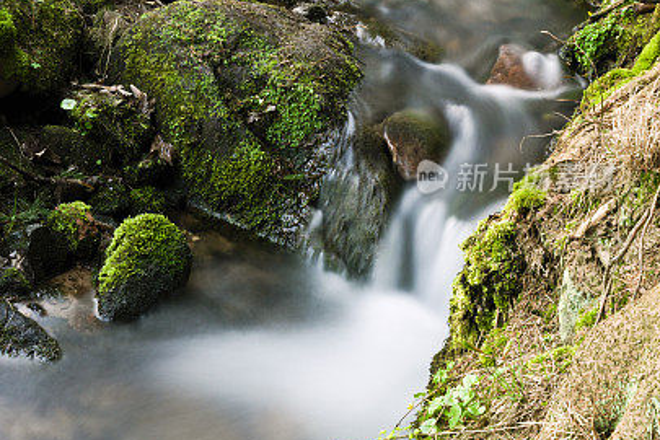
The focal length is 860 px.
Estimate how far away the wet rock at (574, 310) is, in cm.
366.8
